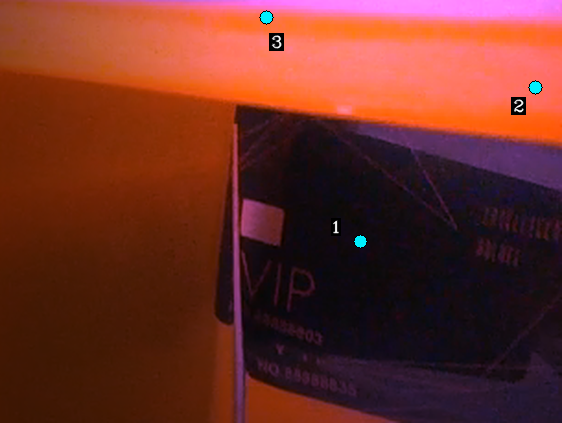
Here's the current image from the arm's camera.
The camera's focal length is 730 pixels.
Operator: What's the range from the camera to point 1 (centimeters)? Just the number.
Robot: 14.9
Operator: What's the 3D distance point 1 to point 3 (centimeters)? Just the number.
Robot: 7.9
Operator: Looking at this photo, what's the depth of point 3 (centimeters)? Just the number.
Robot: 7.7
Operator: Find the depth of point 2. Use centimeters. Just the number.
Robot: 6.3
